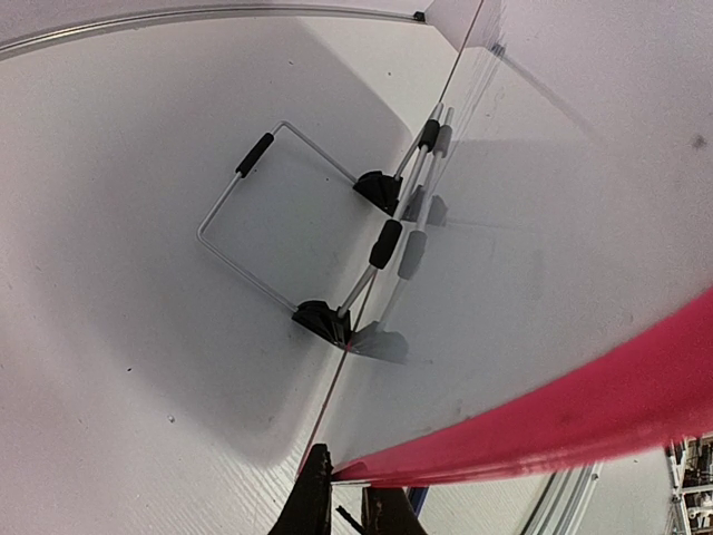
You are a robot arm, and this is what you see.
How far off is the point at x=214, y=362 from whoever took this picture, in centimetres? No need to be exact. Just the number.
25
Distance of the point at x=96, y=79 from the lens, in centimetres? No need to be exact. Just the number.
28
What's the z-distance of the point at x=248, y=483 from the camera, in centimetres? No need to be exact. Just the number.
23
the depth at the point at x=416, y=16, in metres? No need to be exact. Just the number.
0.73
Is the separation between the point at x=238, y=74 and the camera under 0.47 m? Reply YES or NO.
YES
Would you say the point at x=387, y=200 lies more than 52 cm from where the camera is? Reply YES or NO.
NO
